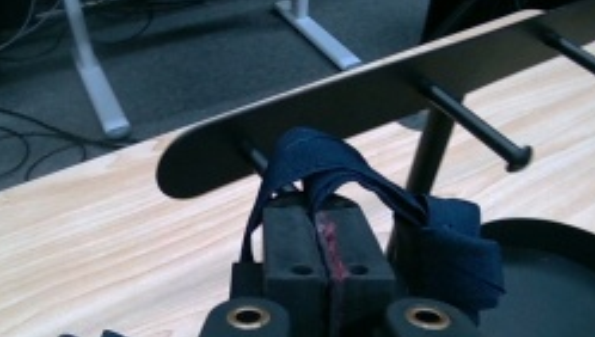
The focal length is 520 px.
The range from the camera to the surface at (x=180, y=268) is 33.3 cm.
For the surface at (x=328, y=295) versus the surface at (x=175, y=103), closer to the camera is the surface at (x=328, y=295).
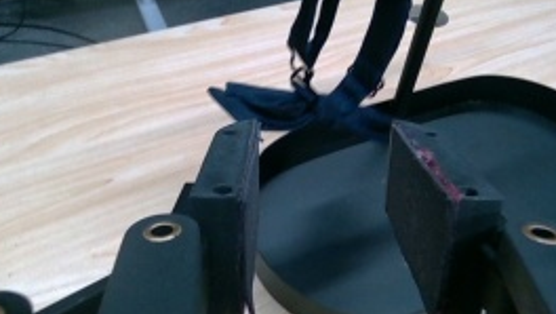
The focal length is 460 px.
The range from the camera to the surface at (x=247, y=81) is 41.2 cm.
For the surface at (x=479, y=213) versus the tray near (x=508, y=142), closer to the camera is the surface at (x=479, y=213).
